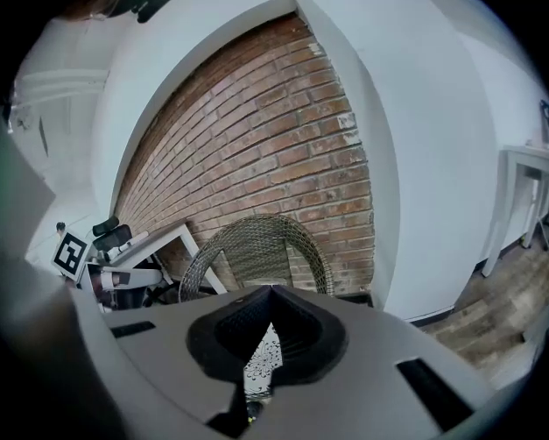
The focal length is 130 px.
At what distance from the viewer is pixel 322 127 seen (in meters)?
0.38

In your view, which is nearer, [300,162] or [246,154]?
[300,162]

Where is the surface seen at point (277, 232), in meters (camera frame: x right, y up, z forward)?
(0.009, -0.046, 0.472)

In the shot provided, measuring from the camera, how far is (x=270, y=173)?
509 millimetres

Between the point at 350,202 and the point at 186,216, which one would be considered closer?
the point at 350,202

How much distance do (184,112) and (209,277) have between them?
104.2 cm

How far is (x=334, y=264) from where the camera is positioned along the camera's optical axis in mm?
586

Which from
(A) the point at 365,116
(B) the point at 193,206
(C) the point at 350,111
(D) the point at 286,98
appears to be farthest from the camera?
(B) the point at 193,206

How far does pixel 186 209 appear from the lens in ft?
2.47

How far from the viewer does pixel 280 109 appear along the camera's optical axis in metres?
0.40

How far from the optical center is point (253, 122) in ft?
1.45

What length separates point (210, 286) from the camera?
1055mm

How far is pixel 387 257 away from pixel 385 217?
0.14 meters

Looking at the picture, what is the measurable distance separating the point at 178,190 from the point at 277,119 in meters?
0.71

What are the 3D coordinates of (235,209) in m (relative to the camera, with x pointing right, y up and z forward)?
(-0.193, 0.049, 0.633)

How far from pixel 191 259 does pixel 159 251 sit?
637 mm

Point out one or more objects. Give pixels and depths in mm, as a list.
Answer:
- chair (256, 246): 524 mm

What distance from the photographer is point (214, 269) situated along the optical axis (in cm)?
90.9
